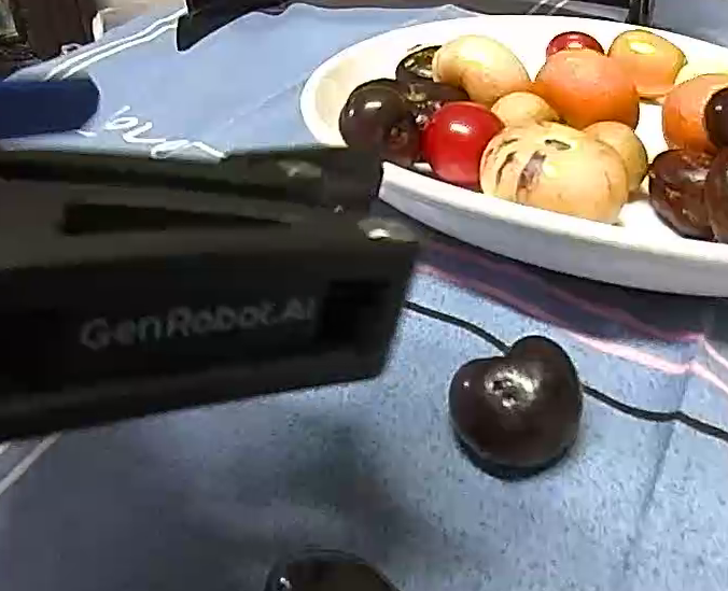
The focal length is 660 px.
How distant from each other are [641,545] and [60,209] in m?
0.13

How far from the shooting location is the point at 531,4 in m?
0.50

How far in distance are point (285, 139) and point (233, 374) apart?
0.807ft

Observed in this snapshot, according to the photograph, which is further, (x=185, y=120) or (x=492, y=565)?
(x=185, y=120)

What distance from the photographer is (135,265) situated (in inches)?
2.47

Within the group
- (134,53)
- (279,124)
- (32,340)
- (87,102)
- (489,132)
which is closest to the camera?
(32,340)

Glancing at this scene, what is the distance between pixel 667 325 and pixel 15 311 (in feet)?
0.59

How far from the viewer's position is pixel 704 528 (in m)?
0.13

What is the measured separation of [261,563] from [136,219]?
94mm

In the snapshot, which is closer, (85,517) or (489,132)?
(85,517)

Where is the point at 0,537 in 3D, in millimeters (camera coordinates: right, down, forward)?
(-95, 58, 144)

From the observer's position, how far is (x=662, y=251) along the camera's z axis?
157 mm

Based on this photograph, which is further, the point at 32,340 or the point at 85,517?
the point at 85,517

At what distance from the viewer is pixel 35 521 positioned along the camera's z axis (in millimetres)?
149

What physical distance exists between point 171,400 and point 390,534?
0.09 metres

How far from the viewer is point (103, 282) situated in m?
0.06

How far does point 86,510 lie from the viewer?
151 mm

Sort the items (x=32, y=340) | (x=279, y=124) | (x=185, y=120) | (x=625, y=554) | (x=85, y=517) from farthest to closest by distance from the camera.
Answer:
(x=185, y=120)
(x=279, y=124)
(x=85, y=517)
(x=625, y=554)
(x=32, y=340)

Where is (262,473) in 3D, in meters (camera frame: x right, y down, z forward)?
(-0.025, 0.043, 0.156)

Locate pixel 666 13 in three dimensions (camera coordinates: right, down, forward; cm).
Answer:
(23.8, -24.0, 46.1)

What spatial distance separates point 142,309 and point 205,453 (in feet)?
0.35

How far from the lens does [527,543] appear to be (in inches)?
5.25

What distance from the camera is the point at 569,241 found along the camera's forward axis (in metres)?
0.17
